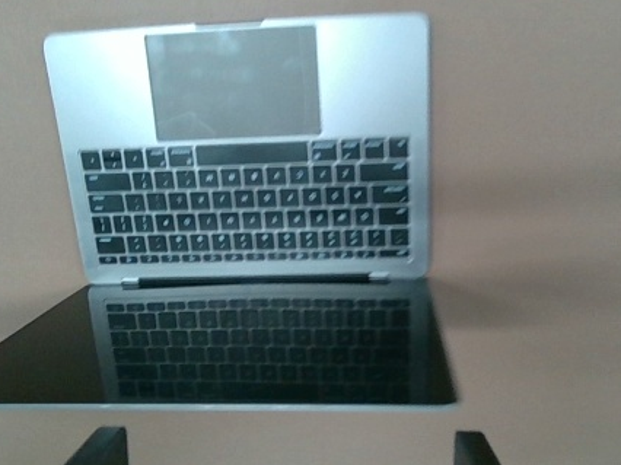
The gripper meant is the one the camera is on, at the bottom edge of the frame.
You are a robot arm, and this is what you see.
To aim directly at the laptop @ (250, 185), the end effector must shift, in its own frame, up.
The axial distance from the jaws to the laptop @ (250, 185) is 31.6 centimeters.
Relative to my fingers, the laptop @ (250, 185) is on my left.
